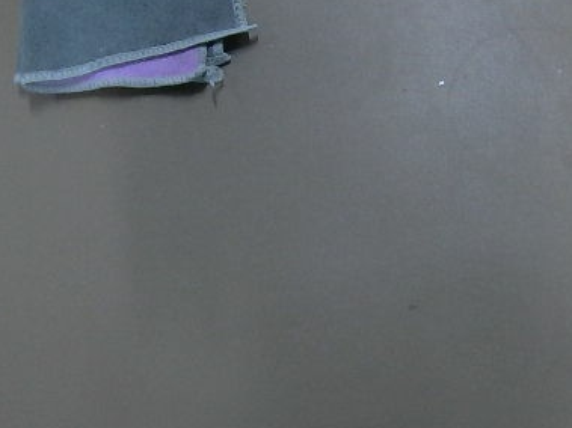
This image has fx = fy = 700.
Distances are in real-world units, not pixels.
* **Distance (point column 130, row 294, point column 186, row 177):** 7.1 centimeters
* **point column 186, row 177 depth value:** 39.5 centimeters
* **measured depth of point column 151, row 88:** 41.5 centimeters
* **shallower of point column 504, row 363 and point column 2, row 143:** Point column 504, row 363
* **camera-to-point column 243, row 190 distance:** 38.6 centimeters
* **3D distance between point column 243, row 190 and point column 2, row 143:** 14.8 centimeters
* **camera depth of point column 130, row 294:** 38.4 centimeters
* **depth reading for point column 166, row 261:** 38.5 centimeters
